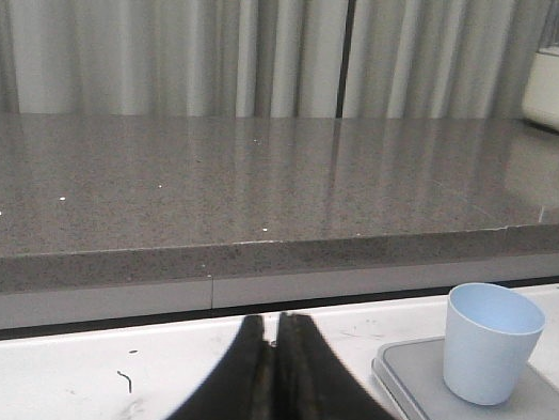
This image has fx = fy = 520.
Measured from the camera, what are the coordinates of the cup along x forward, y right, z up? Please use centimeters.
[45.2, 19.2, -7.1]

